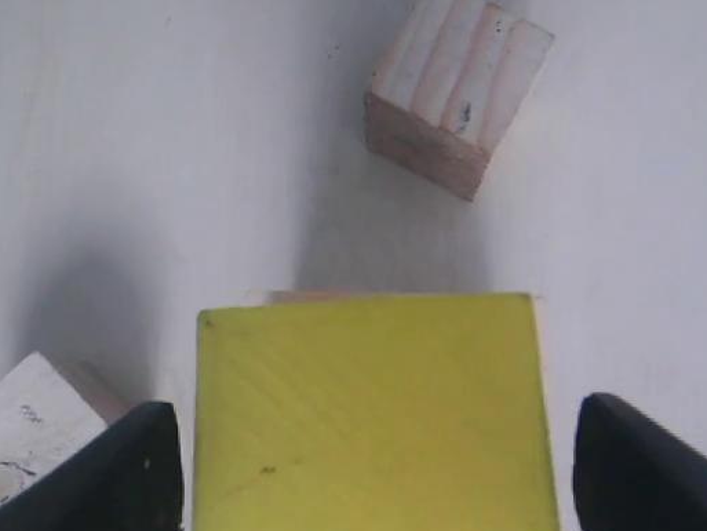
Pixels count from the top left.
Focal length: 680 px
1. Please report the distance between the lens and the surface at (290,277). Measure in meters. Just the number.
0.270
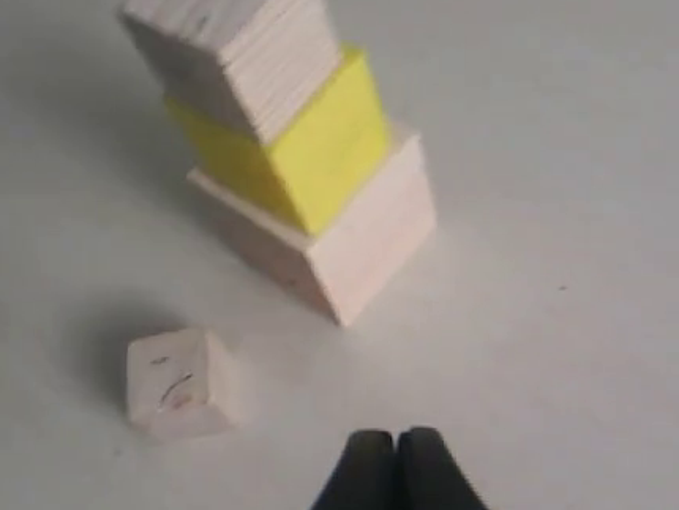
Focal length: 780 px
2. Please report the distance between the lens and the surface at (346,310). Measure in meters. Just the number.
0.395
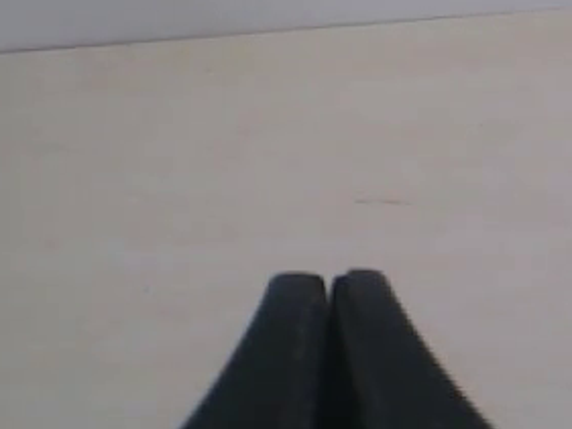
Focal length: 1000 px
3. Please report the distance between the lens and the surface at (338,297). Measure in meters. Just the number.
0.110
